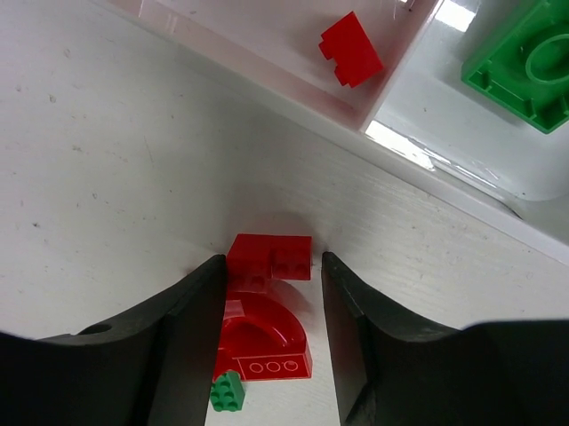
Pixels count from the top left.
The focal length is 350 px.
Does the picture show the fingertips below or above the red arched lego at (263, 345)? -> above
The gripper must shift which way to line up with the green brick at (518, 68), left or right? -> right
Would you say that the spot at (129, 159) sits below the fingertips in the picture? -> no
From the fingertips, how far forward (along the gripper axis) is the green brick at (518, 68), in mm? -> 12
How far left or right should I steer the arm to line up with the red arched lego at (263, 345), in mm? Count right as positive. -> -5
